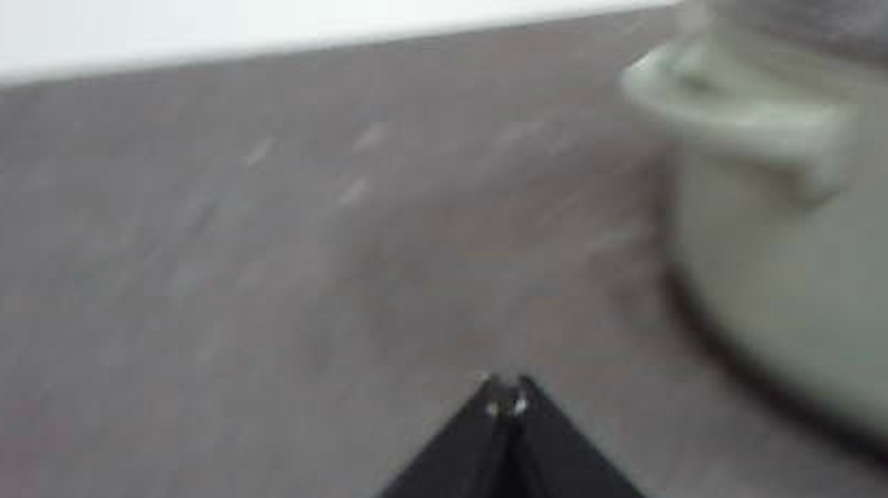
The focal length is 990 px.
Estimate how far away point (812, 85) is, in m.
0.27
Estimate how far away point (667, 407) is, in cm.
34.9
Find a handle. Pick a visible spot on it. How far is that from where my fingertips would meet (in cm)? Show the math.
Where the fingertips would meet: at (507, 409), depth ~ 13.3 cm
Handle: at (741, 111), depth ~ 26.9 cm
Ahead = object depth - fingertip depth = 26.9 - 13.3 = 13.6 cm
Right of the fingertips ~ 6.3 cm
Down from the fingertips ~ -5.4 cm
Straight-line distance = sqrt(ahead**2 + right**2 + down**2) = sqrt(13.6**2 + 6.3**2 + (-5.4)**2) = 15.9 cm
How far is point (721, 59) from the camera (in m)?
0.30
